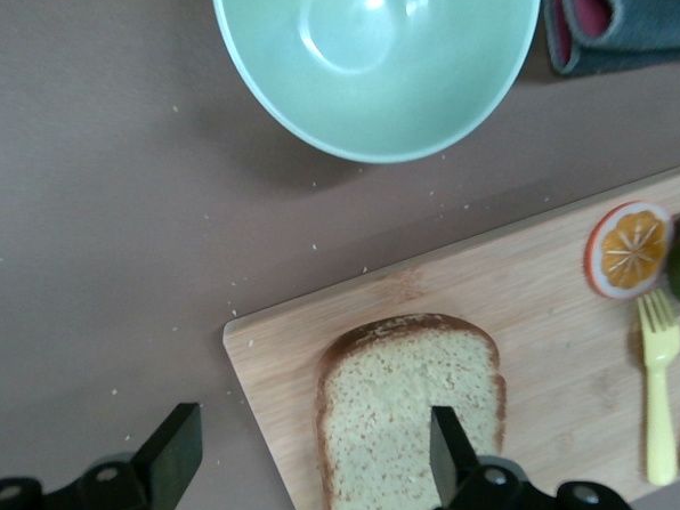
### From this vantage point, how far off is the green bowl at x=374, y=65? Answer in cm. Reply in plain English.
From where the picture was taken, the green bowl at x=374, y=65 is about 20.1 cm away.

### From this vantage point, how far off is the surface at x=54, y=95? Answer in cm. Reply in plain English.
The z-distance from the camera to the surface at x=54, y=95 is 19.1 cm.

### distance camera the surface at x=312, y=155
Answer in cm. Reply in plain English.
In camera coordinates, the surface at x=312, y=155 has a depth of 21.9 cm.

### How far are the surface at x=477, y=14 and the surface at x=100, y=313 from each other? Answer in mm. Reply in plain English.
The actual distance between the surface at x=477, y=14 and the surface at x=100, y=313 is close to 221 mm.

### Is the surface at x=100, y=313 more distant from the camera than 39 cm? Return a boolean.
False

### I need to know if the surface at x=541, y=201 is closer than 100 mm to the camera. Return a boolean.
False

